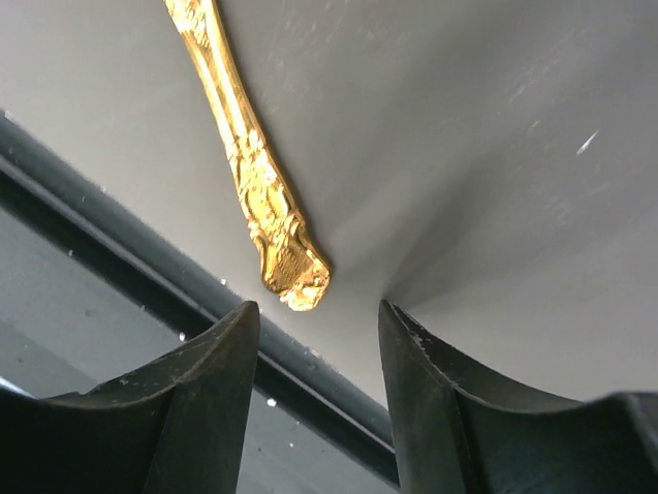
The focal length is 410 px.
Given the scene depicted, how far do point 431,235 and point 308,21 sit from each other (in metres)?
0.071

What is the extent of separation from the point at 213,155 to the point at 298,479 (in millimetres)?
184

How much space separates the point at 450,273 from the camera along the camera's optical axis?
0.136 m

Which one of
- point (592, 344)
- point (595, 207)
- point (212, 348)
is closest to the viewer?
point (212, 348)

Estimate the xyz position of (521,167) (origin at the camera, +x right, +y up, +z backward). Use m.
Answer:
(0.054, 0.022, -0.113)

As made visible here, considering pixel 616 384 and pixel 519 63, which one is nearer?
pixel 519 63

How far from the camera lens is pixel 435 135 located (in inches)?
4.46

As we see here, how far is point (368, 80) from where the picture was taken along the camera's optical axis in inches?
4.29

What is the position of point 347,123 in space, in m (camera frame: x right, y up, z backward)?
(0.005, 0.035, -0.116)

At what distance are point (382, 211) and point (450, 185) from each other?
0.073 ft

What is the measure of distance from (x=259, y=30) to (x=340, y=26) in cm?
2.2

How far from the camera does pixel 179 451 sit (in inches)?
2.49

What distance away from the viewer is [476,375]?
7.9 centimetres

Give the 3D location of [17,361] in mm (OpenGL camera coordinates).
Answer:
(-164, -60, -210)

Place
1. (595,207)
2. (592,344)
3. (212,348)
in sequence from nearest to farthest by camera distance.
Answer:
(212,348)
(595,207)
(592,344)

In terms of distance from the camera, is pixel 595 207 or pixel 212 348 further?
pixel 595 207

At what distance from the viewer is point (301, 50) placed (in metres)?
0.108

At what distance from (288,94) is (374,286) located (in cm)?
7.1

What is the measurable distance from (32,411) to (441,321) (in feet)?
0.431

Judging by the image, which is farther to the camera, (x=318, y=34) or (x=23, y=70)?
(x=23, y=70)

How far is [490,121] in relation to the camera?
108 mm

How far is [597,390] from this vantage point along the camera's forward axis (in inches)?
5.93

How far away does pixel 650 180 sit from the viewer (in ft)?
0.354
